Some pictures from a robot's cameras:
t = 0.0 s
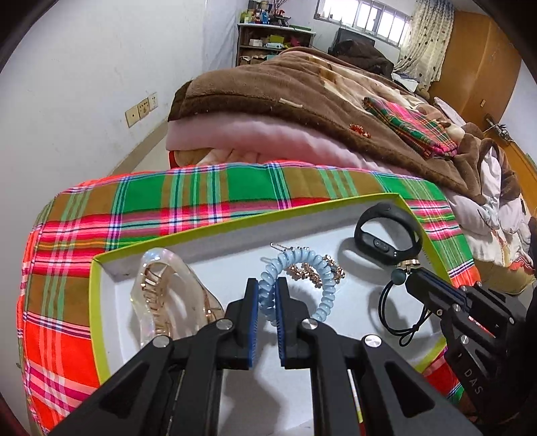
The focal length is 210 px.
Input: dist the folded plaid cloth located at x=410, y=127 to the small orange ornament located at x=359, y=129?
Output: 24.1 centimetres.
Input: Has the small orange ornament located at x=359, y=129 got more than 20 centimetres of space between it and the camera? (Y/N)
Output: Y.
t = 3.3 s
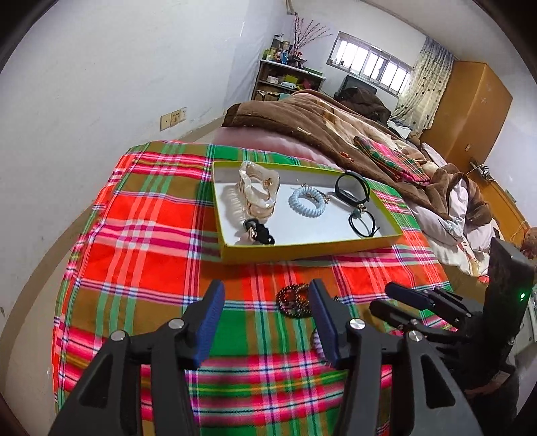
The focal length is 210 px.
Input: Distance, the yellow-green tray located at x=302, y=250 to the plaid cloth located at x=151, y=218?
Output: 17.5 centimetres.
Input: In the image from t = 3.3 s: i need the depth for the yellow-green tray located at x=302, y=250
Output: 21.5 centimetres.
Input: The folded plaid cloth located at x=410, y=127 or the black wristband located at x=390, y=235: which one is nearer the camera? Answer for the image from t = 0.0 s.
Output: The black wristband.
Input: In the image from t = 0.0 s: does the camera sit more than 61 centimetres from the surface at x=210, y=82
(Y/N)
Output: N.
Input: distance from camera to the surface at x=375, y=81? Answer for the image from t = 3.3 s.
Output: 183.4 centimetres.
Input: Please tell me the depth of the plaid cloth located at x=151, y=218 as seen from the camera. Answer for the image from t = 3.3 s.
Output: 21.3 centimetres.
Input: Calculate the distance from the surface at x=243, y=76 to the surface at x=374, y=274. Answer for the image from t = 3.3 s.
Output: 205.8 centimetres.
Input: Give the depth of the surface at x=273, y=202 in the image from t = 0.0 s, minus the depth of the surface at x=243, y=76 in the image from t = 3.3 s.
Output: -138.0 centimetres.
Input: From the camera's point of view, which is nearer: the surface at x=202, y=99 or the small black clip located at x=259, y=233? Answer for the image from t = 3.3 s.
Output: The small black clip located at x=259, y=233.
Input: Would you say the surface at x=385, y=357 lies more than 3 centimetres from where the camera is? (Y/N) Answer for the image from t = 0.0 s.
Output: Y.
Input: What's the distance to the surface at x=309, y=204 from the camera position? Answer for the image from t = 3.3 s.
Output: 30.8 centimetres.
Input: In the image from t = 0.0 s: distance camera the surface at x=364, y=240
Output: 16.6 centimetres.
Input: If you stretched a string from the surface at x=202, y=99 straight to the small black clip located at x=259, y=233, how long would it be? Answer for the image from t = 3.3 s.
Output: 141.2 centimetres.
